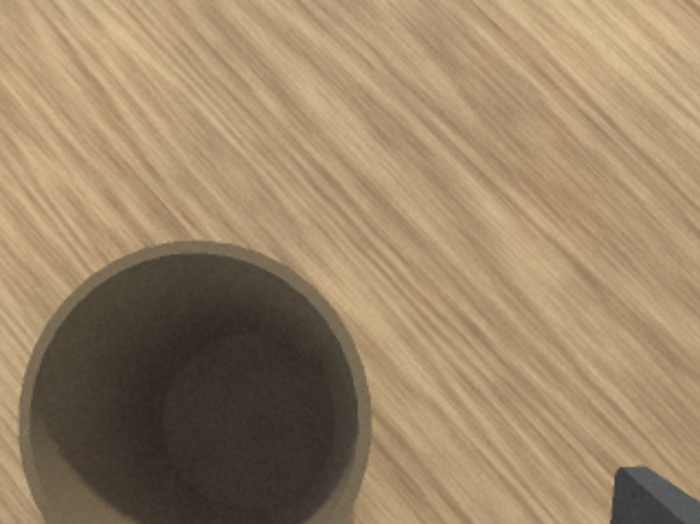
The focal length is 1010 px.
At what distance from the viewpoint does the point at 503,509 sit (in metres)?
0.298

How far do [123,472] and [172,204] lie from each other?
3.58 inches

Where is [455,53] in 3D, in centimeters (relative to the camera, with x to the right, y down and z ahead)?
(3.2, -6.4, 32.1)

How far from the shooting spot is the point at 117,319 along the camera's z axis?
0.840 ft

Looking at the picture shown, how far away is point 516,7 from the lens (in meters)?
0.321

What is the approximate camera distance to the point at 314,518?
24.3 centimetres

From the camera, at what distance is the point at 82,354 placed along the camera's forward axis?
0.251 metres

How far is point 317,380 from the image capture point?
30.4 cm

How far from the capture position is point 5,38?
33.5cm

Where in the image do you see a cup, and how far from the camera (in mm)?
(194, 424), 305 mm

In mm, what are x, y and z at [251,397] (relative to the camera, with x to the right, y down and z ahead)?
(-30, 41, 305)

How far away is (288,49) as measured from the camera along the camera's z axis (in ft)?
1.068
